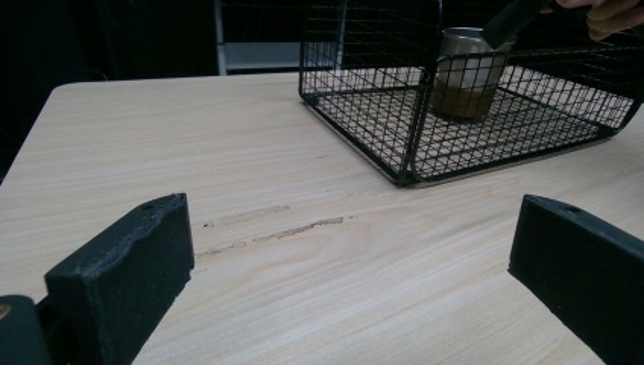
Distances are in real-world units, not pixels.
What distance separates the point at (629, 155) from the point at (183, 72)? No need to be exact.
The distance is about 203cm.
distance from camera to the point at (391, 236)? No need to be exact.
Estimated at 21cm.
The point at (501, 15) further away than the point at (281, 236)?
yes
